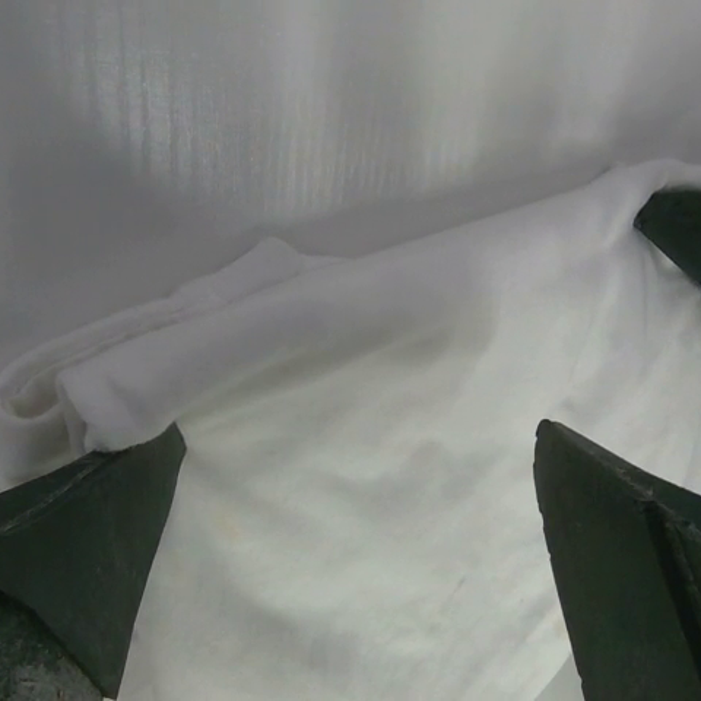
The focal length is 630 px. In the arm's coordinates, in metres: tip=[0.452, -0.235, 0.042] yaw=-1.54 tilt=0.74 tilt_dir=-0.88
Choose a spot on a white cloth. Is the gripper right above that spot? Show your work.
White cloth: pixel (359, 378)
Where the gripper would land: (314, 401)
Offset right in the image ~ 0.014 m
Offset up in the image ~ 0.003 m
Image right, in the arm's axes = (cos(yaw), sin(yaw)) = (cos(-1.54), sin(-1.54)) = (0.031, -1.000)
Image up, in the arm's axes = (-sin(yaw), cos(yaw)) = (1.000, 0.031)
Move = offset right * image right + offset up * image up = 0.014 * (0.031, -1.000) + 0.003 * (1.000, 0.031) = (0.003, -0.014) m
New position = tip + move = (0.452, -0.235) + (0.003, -0.014) = (0.455, -0.249) m
Distance to move = sqrt(0.003**2 + (-0.014)**2) = 0.014 m
Lined up (within 0.02 m)? 0.014 < 0.02, so yes
